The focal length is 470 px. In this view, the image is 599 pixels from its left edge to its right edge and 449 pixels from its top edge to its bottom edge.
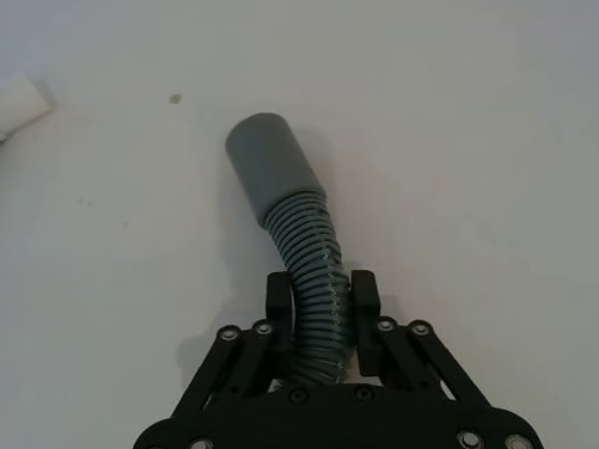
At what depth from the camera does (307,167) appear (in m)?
0.178

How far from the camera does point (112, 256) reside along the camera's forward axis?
0.599ft

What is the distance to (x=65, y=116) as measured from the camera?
0.210 meters

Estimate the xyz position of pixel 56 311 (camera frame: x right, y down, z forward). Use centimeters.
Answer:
(-9.2, 3.3, 17.7)

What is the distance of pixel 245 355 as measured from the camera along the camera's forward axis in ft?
0.473

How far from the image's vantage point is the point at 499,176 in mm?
180

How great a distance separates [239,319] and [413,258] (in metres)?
0.067

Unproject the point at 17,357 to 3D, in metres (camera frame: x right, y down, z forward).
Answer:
(-0.105, 0.050, 0.173)

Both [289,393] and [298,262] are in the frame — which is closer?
[289,393]

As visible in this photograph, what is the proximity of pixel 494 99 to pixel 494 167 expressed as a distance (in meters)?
0.032

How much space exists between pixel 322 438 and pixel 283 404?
1.4cm

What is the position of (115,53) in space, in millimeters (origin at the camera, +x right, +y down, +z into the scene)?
(-86, -80, 221)

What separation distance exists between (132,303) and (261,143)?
0.254ft

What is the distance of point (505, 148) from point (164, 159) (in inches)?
5.42

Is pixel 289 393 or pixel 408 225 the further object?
pixel 408 225

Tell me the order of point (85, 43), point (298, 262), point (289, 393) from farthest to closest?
point (85, 43) > point (298, 262) > point (289, 393)

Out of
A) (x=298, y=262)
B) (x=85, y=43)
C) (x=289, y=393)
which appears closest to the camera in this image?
(x=289, y=393)

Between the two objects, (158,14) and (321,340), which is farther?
(158,14)

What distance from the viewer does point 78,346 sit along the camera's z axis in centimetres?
17.2

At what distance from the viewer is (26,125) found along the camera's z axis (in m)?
0.212

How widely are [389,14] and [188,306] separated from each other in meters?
0.155

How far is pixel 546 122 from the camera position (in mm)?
188

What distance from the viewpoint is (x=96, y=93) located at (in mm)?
213
